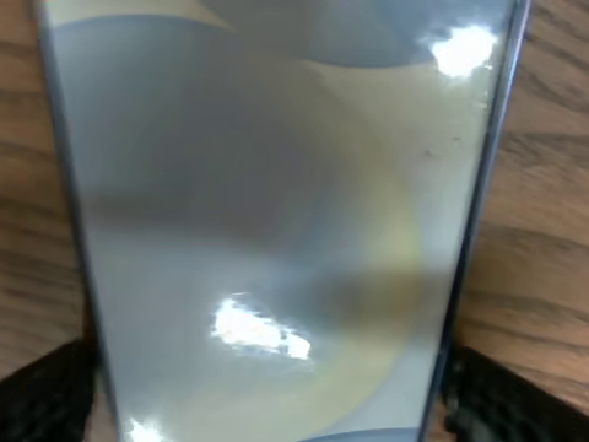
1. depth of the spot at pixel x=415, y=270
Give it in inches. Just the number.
3.4
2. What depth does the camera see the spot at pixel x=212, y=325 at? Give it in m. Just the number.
0.089
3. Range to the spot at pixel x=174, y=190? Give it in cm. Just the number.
7.8
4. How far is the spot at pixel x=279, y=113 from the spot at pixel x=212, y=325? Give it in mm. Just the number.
49
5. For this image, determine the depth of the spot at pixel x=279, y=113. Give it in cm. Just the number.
7.3
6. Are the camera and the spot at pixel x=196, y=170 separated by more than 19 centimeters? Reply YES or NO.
NO
